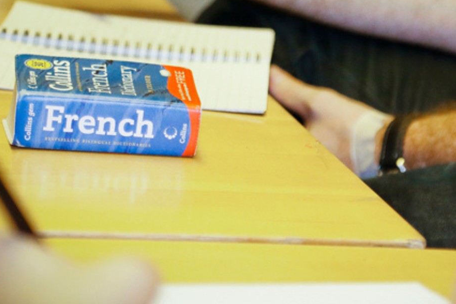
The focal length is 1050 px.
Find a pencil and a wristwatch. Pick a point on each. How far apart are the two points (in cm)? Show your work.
Pencil: at (1, 191), depth ~ 47.9 cm
Wristwatch: at (394, 145), depth ~ 80.3 cm
Offset in the image plane ~ 23.7 cm
Depth offset = 80.3 - 47.9 = 32.4 cm
Distance = sqrt(offset in the image plane**2 + depth offset**2) = sqrt(23.7**2 + 32.4**2) = 40.1 cm
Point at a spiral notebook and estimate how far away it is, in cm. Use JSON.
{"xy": [137, 40], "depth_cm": 82.0}
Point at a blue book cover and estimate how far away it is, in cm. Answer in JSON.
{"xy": [103, 106], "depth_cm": 63.7}
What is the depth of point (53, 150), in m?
0.64
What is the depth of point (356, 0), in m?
1.03
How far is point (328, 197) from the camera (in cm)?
62.9
